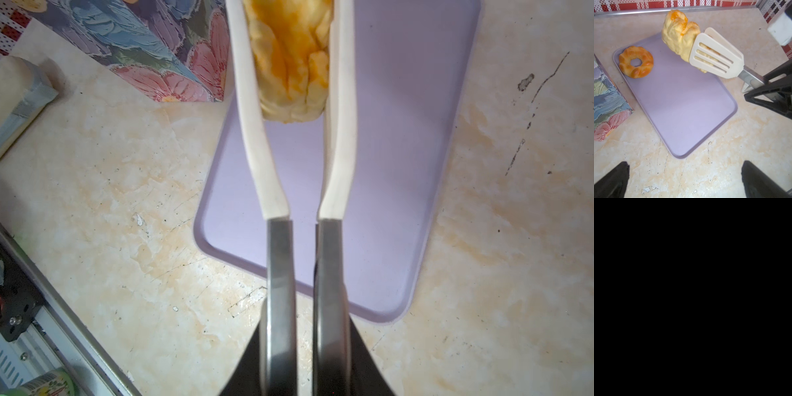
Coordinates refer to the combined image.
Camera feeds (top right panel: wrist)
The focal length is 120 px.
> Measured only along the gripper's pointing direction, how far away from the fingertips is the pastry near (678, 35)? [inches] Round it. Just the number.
6
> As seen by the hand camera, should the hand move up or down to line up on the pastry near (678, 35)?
up
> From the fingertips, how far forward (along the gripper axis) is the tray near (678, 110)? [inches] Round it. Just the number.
10
